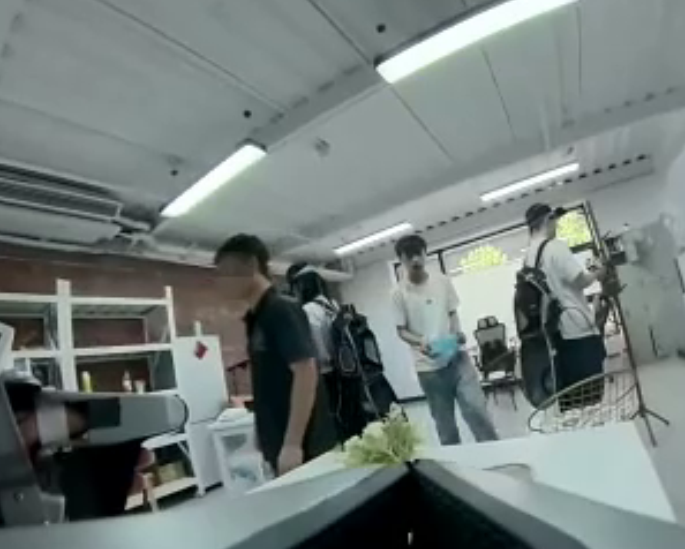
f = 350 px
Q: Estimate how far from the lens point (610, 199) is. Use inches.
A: 146.1 inches
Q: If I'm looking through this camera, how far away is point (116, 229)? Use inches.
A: 125.2 inches
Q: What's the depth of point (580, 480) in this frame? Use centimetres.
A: 39.6 centimetres
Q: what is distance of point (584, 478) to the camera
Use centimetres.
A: 39.8 centimetres
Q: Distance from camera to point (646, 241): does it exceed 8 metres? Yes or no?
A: no
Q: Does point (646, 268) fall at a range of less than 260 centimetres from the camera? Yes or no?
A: no
